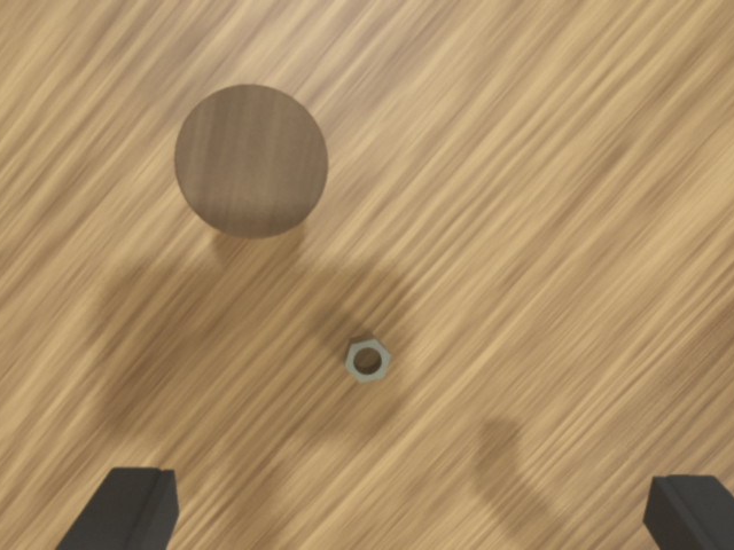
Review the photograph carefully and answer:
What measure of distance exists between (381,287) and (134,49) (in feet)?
0.322

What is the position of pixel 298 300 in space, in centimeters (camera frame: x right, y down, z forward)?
(-2.1, 0.8, 18.2)

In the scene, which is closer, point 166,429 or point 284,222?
point 284,222

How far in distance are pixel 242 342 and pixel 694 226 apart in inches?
5.84

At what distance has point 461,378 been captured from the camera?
194 millimetres

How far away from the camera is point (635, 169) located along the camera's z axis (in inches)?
7.32

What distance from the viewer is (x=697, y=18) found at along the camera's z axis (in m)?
0.179

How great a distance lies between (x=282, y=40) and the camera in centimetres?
16.6

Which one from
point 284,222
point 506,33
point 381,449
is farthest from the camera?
point 381,449

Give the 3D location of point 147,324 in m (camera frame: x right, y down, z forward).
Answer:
(-0.067, 0.015, 0.178)

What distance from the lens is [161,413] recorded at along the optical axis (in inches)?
7.26

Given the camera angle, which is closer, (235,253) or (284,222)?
(284,222)

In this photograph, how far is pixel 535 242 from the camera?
18.7cm

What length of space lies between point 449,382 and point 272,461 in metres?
0.063

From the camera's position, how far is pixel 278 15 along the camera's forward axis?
0.541 feet

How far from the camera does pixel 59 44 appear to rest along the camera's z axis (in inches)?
6.30

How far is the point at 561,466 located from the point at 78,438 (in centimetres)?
15.9
